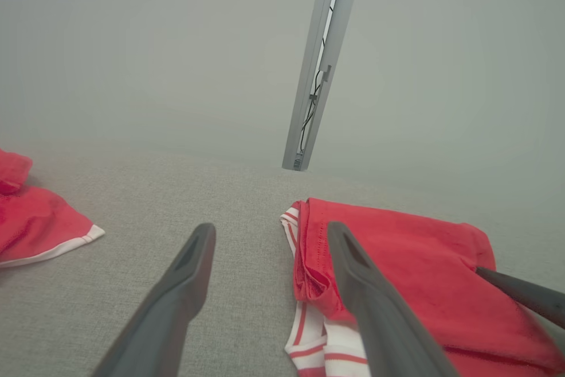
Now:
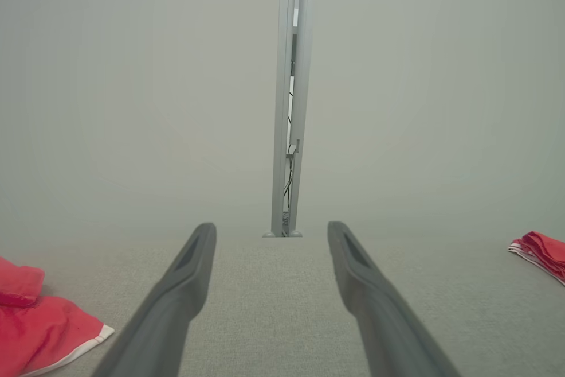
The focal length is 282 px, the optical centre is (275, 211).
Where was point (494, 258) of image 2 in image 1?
[519, 228]
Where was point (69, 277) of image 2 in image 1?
[61, 173]
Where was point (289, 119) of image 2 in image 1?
[323, 40]
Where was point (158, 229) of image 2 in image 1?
[163, 146]
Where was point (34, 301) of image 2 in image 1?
[17, 189]
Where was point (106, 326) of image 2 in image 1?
[96, 227]
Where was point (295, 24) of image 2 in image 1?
out of view
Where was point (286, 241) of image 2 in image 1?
[298, 175]
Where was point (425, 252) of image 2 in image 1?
[448, 209]
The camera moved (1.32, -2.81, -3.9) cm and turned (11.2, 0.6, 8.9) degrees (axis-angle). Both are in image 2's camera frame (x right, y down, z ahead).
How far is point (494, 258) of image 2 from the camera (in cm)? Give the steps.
Match in image 1: (519, 228)
Lens distortion: too large to triangulate
Depth by eye ≈ 45.3 cm
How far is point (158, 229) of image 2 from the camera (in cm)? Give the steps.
Match in image 1: (163, 146)
Lens distortion: small
With the camera's turn undone = (163, 146) rotated by (-11.2, -0.6, -8.9) degrees = (157, 220)
Parallax in y = 220 - 229 = -9 px, too small to triangulate
Depth by eye ≈ 77.3 cm
